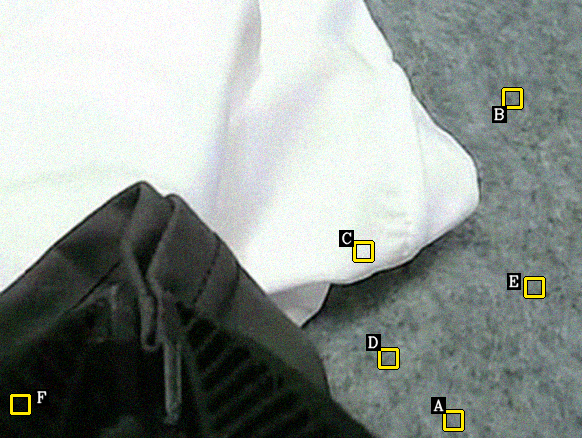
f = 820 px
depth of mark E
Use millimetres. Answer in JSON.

{"value_mm": 251}

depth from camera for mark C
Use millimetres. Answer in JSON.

{"value_mm": 225}

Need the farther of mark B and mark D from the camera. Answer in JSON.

{"value": "mark B"}

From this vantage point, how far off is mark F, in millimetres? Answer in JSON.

{"value_mm": 101}

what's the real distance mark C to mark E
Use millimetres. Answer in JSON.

{"value_mm": 58}

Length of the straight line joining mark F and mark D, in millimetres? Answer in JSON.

{"value_mm": 143}

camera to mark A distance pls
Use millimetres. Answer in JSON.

{"value_mm": 228}

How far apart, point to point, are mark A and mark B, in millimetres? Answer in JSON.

{"value_mm": 110}

